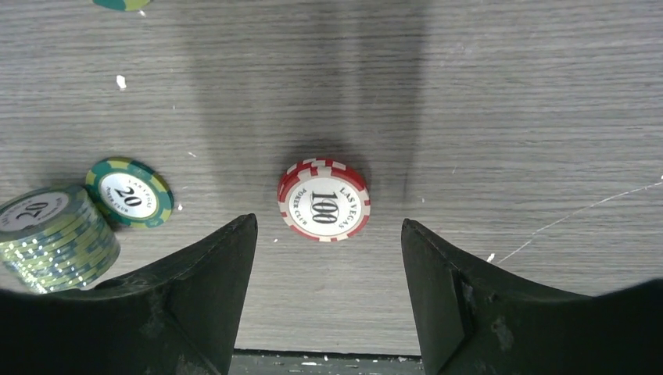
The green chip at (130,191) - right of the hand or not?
no
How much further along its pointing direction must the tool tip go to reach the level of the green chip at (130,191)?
1.7 centimeters
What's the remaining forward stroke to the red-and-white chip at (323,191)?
0.8 centimeters
